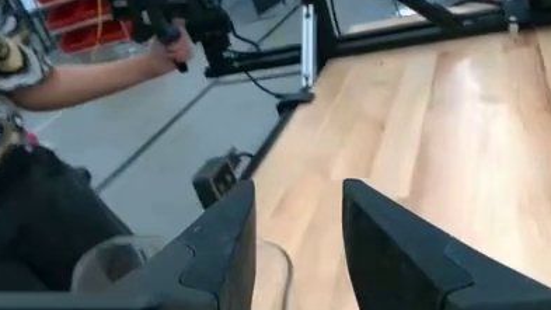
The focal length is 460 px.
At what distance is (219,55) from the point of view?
0.933 metres

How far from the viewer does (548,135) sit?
1.516ft

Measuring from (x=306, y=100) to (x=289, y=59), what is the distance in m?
0.193

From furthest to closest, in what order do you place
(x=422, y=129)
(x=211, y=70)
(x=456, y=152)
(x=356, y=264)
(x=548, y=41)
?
(x=211, y=70), (x=548, y=41), (x=422, y=129), (x=456, y=152), (x=356, y=264)

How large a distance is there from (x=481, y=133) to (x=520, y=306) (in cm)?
49.3

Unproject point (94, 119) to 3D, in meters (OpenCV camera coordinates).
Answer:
(-1.432, -0.278, 3.526)

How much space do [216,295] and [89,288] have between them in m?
0.314

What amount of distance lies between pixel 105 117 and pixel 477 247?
3503 millimetres

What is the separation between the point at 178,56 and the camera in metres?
0.812

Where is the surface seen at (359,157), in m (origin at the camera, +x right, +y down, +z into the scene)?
(0.096, 0.002, 0.525)

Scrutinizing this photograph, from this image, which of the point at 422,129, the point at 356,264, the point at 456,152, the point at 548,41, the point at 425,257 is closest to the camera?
the point at 425,257

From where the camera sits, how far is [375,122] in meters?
0.583

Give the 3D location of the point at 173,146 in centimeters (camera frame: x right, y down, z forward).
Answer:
(-61.6, -5.3, 271.0)

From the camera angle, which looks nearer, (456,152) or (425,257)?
(425,257)

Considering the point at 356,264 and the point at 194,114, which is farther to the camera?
the point at 194,114

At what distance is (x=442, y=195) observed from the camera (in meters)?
0.432

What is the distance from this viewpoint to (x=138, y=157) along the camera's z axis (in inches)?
107.22

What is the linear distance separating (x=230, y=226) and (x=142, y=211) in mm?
2221

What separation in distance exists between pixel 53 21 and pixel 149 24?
4.353m

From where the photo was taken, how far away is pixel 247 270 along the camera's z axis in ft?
0.288

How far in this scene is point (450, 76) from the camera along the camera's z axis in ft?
2.061

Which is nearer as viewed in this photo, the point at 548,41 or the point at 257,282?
the point at 257,282

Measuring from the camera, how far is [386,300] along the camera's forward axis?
0.082m
